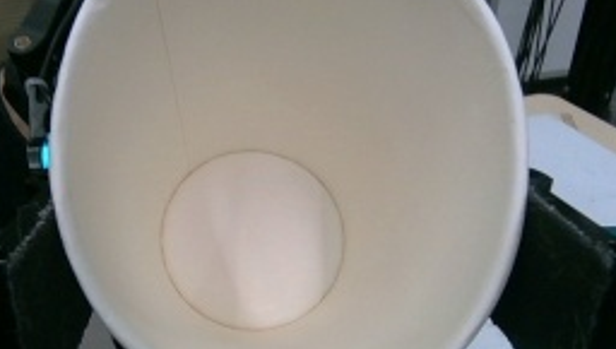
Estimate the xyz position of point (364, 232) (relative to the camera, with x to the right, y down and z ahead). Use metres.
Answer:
(0.014, 0.015, 0.133)

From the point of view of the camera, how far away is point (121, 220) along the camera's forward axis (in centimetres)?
9.6

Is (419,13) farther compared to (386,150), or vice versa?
(386,150)

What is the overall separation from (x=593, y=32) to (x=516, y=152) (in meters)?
1.51

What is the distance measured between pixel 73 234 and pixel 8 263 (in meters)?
0.01

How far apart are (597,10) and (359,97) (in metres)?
1.48

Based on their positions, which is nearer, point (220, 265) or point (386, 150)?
point (386, 150)

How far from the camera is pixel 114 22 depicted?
85 millimetres

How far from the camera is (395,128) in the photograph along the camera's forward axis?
11.3 centimetres

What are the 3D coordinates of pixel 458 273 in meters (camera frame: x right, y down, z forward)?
(0.025, 0.017, 0.091)

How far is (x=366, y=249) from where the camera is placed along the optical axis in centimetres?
13.1

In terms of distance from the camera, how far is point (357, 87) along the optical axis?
115 millimetres

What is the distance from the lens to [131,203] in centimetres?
10.2

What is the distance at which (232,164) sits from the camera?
0.488ft

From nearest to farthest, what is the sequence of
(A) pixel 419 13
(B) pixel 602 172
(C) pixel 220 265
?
1. (A) pixel 419 13
2. (C) pixel 220 265
3. (B) pixel 602 172

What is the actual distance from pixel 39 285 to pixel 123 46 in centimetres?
4.3

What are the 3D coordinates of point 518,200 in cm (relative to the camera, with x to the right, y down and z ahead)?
(3.2, 0.4, 8.6)

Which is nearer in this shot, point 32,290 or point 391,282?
point 32,290

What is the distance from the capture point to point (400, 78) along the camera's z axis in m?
0.10

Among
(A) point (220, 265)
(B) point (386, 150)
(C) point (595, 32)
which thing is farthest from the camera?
(C) point (595, 32)

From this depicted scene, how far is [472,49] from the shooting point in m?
0.09
